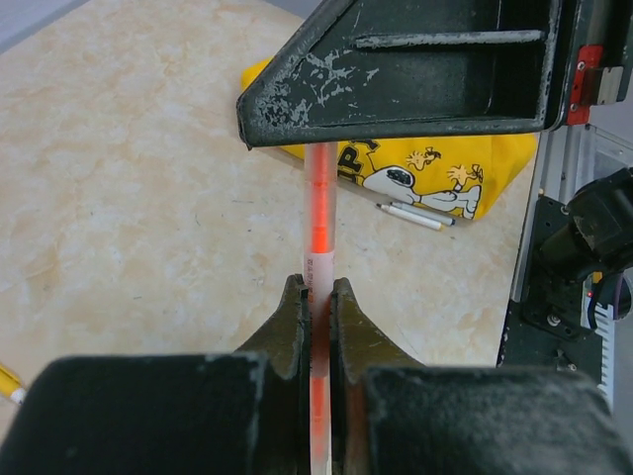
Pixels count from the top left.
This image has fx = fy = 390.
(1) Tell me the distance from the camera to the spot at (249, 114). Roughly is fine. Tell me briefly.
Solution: 9 centimetres, roughly.
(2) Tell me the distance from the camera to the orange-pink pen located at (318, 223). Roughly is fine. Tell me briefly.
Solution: 12 centimetres, roughly.
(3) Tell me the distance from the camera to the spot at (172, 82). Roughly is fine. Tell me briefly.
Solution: 52 centimetres, roughly.
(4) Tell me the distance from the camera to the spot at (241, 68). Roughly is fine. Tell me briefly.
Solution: 56 centimetres, roughly.
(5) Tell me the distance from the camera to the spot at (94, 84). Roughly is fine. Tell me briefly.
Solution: 49 centimetres, roughly.
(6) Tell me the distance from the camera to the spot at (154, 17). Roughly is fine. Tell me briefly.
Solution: 58 centimetres, roughly.
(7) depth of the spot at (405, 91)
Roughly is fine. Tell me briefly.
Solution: Close to 10 centimetres.
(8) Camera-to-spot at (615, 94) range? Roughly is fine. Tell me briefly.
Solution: About 10 centimetres from the camera.
